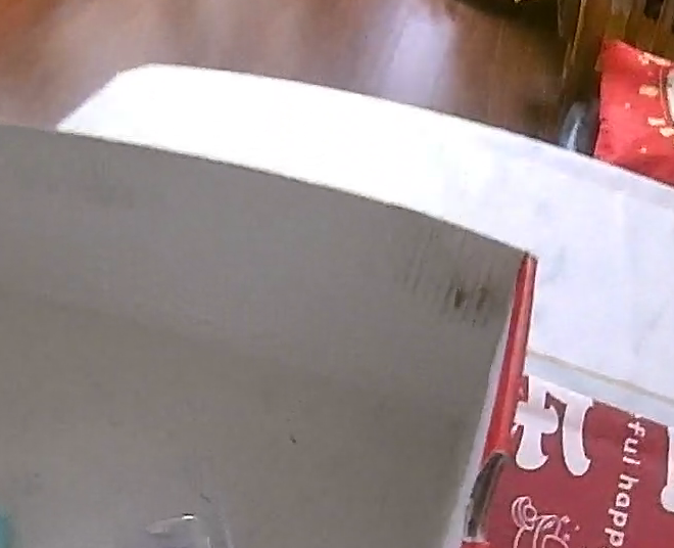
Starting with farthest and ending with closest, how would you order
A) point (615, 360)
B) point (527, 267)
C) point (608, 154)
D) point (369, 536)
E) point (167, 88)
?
point (608, 154), point (167, 88), point (615, 360), point (369, 536), point (527, 267)

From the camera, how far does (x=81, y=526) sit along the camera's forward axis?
28.1 centimetres

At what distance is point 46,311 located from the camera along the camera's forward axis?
353 mm

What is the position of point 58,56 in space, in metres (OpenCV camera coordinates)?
(-0.718, -0.608, 1.913)

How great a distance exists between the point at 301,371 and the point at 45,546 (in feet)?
0.447

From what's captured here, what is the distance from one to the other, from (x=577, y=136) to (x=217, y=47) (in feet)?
3.922

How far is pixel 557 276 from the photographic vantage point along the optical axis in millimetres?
416

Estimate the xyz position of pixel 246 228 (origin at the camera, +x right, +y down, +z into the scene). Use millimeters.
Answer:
(-35, -18, 297)

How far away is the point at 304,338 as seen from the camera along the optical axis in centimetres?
32.8

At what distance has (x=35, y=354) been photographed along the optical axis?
336mm

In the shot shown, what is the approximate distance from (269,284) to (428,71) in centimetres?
179.6

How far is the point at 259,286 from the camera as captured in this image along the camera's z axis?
1.037 ft

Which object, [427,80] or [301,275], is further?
[427,80]

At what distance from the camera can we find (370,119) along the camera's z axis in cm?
50.2

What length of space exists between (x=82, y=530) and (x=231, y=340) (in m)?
0.109

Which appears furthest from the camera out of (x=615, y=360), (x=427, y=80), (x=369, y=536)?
(x=427, y=80)

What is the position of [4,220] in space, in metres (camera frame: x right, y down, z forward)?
(-0.151, -0.028, 0.329)

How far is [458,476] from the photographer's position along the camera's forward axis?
0.298 metres

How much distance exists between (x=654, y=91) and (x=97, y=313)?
889 millimetres

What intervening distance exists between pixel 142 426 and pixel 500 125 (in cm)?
166.7

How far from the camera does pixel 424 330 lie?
30.5 cm

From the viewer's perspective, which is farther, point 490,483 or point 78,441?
point 78,441

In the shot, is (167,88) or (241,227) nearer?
(241,227)
